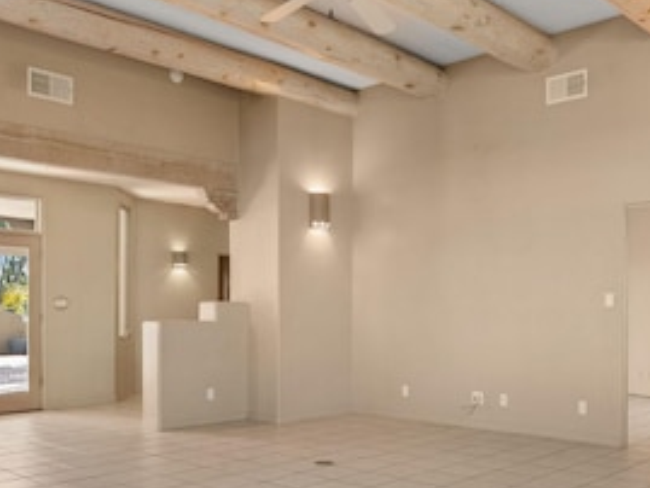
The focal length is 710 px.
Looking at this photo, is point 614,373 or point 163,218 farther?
point 163,218

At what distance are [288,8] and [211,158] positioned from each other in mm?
3663

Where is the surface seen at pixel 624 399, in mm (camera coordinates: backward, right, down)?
(-6041, 2694, 1400)

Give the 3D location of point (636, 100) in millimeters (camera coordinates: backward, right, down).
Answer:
(-6239, 2763, -1247)

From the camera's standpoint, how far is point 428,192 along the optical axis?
7.77 m

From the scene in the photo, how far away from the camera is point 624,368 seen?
6.04m

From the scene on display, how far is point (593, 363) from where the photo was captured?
625cm

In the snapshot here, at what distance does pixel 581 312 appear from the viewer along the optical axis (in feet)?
21.0

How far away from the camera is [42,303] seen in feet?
29.0

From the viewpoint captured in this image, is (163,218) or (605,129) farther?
(163,218)

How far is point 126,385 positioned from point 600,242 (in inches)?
267

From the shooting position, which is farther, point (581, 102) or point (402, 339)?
point (402, 339)

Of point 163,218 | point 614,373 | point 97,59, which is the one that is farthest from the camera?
point 163,218

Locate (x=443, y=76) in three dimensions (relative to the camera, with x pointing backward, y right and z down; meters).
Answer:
(-7.76, 1.29, -1.76)

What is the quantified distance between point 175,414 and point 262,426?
2.98ft

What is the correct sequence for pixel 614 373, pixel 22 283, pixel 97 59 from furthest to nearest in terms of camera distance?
1. pixel 22 283
2. pixel 97 59
3. pixel 614 373

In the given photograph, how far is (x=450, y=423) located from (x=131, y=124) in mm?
4550

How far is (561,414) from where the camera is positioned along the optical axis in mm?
6426

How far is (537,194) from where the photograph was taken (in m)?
6.84

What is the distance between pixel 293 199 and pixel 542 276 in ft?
9.45

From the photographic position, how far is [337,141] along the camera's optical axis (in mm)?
8502

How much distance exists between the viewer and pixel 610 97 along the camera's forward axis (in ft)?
21.1

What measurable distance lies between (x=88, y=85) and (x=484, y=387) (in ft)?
16.3
